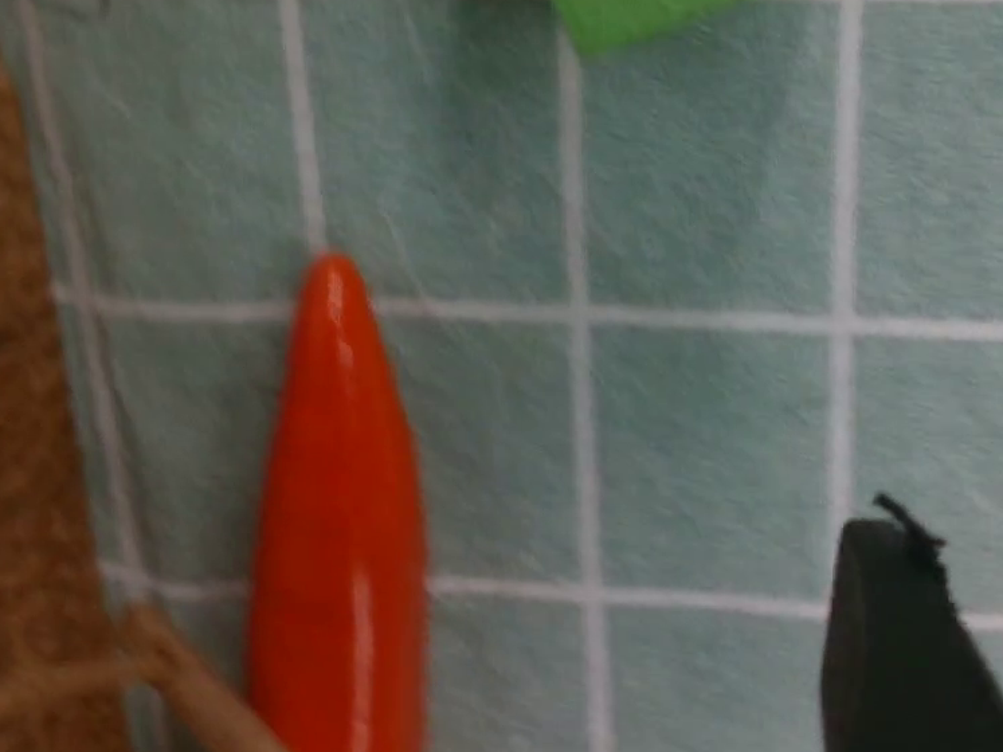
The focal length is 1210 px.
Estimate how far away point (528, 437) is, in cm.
19.6
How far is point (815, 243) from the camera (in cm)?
18.1
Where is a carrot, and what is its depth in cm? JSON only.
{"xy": [337, 506], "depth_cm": 18.4}
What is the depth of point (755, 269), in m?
0.184
